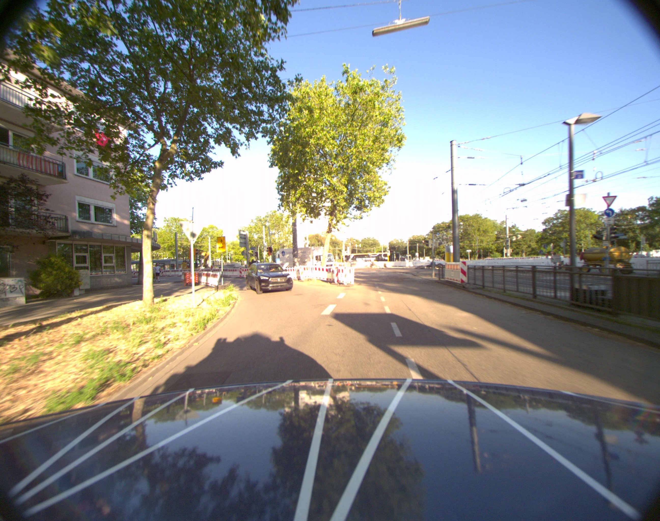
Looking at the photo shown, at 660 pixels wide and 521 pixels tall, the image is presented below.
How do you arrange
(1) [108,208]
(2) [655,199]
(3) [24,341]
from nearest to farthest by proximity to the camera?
(3) [24,341]
(1) [108,208]
(2) [655,199]

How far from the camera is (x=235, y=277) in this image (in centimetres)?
2833

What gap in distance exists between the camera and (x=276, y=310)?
319 inches

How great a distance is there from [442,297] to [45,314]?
14425mm

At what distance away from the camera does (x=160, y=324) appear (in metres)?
6.18

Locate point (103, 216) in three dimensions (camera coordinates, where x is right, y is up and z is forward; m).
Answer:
(-15.29, 3.14, 15.54)

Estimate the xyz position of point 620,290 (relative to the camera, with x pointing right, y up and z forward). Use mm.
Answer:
(5421, -523, 4349)

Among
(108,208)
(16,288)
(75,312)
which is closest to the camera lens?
(75,312)

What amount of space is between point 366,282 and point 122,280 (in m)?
17.0

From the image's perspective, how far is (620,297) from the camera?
173 inches

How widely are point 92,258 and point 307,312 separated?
1603cm

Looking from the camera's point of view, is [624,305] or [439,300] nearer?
[624,305]

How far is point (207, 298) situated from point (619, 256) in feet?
84.9

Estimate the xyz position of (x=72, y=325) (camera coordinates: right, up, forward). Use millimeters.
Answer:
(-6958, -1678, 6237)

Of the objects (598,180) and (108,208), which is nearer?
(598,180)

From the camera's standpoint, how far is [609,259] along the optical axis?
15.7 metres

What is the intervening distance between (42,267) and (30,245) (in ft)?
3.95

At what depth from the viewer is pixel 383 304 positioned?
829 cm

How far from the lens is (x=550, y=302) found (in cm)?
605

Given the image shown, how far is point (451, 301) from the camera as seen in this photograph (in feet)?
27.5

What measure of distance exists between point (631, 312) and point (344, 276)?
10473mm

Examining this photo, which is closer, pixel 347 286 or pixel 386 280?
pixel 347 286

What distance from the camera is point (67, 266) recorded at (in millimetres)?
11479
